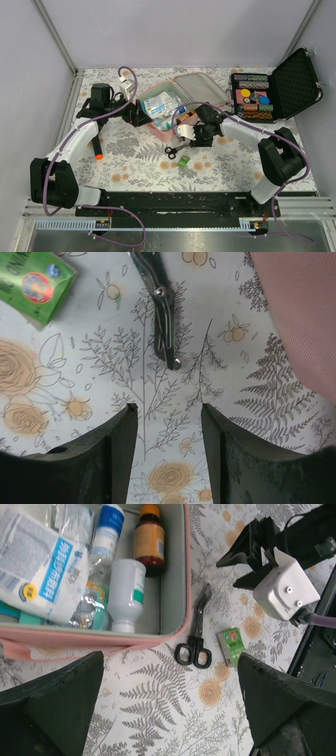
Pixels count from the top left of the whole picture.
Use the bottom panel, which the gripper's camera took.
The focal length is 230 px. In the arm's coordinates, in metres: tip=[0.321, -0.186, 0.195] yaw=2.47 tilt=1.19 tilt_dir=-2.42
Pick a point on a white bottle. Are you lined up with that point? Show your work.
White bottle: pixel (126, 593)
Spot straight below the gripper: (115, 676)
Offset right in the picture ≈ -0.003 m
Offset up in the picture ≈ 0.099 m
Picture right, in the arm's axes = (cos(yaw), sin(yaw)) = (cos(2.47), sin(2.47)) = (-0.783, 0.622)
Picture up, in the arm's axes = (-sin(yaw), cos(yaw)) = (-0.622, -0.783)
Move = offset right * picture right + offset up * picture up = -0.003 * (-0.783, 0.622) + 0.099 * (-0.622, -0.783) = (-0.059, -0.079) m
Goal = tip + move = (0.321, -0.186) + (-0.059, -0.079) = (0.262, -0.265) m
Length of the move = sqrt((-0.059)^2 + (-0.079)^2) = 0.099 m
Lined up (within 0.02 m)? 0.099 >= 0.02, so no
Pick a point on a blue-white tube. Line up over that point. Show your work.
Blue-white tube: pixel (108, 528)
Spot straight below the gripper: (115, 676)
Offset right in the picture ≈ -0.032 m
Offset up in the picture ≈ 0.190 m
Picture right, in the arm's axes = (cos(yaw), sin(yaw)) = (cos(2.47), sin(2.47)) = (-0.783, 0.622)
Picture up, in the arm's axes = (-sin(yaw), cos(yaw)) = (-0.622, -0.783)
Move = offset right * picture right + offset up * picture up = -0.032 * (-0.783, 0.622) + 0.190 * (-0.622, -0.783) = (-0.093, -0.169) m
Goal = tip + move = (0.321, -0.186) + (-0.093, -0.169) = (0.228, -0.355) m
Length of the move = sqrt((-0.093)^2 + (-0.169)^2) = 0.193 m
Already lined up (within 0.02 m)? 0.193 >= 0.02, so no
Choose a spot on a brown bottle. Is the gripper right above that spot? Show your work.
Brown bottle: pixel (149, 539)
Spot straight below the gripper: (115, 676)
Offset right in the picture ≈ 0.023 m
Offset up in the picture ≈ 0.185 m
Picture right, in the arm's axes = (cos(yaw), sin(yaw)) = (cos(2.47), sin(2.47)) = (-0.783, 0.622)
Picture up, in the arm's axes = (-sin(yaw), cos(yaw)) = (-0.622, -0.783)
Move = offset right * picture right + offset up * picture up = 0.023 * (-0.783, 0.622) + 0.185 * (-0.622, -0.783) = (-0.133, -0.131) m
Goal = tip + move = (0.321, -0.186) + (-0.133, -0.131) = (0.188, -0.317) m
Length of the move = sqrt((-0.133)^2 + (-0.131)^2) = 0.187 m
Lined up (within 0.02 m)? 0.187 >= 0.02, so no
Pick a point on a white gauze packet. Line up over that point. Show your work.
White gauze packet: pixel (22, 566)
Spot straight below the gripper: (115, 676)
Offset right in the picture ≈ -0.116 m
Offset up in the picture ≈ 0.106 m
Picture right, in the arm's axes = (cos(yaw), sin(yaw)) = (cos(2.47), sin(2.47)) = (-0.783, 0.622)
Picture up, in the arm's axes = (-sin(yaw), cos(yaw)) = (-0.622, -0.783)
Move = offset right * picture right + offset up * picture up = -0.116 * (-0.783, 0.622) + 0.106 * (-0.622, -0.783) = (0.025, -0.155) m
Goal = tip + move = (0.321, -0.186) + (0.025, -0.155) = (0.346, -0.341) m
Length of the move = sqrt(0.025^2 + (-0.155)^2) = 0.157 m
Already lined up (within 0.02 m)? 0.157 >= 0.02, so no
